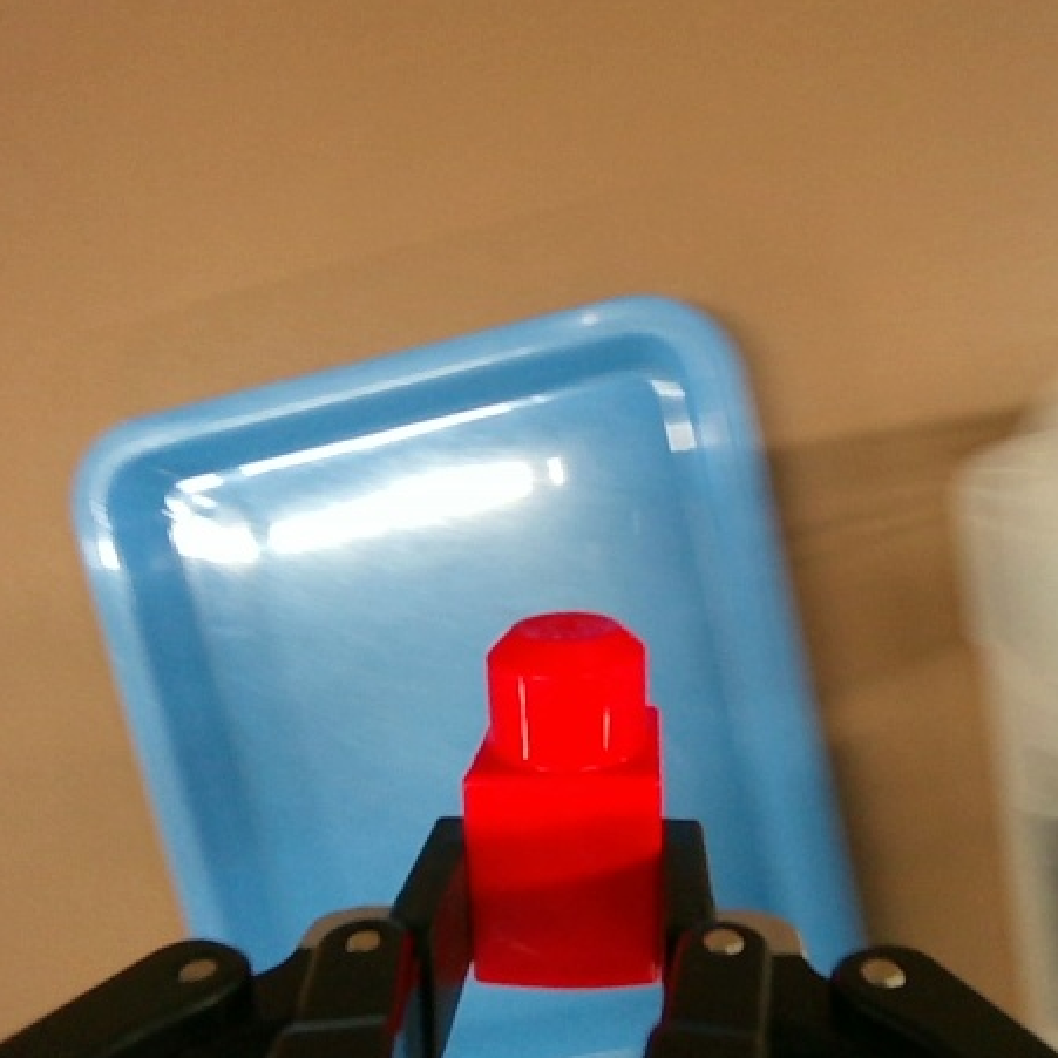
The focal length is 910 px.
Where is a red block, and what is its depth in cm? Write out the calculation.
Location: (564, 775)
Endpoints: (465, 799), (660, 799)
Apparent span = 660 - 465 = 195 px
True span: about 3.0 cm
Distance from the camera = focal length * true span / apparent span = 910 * 3.0 / 195 = 14.0 cm
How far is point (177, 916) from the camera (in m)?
0.402
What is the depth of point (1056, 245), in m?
0.340
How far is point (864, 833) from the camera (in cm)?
37.3
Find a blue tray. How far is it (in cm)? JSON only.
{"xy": [315, 547], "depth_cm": 37.5}
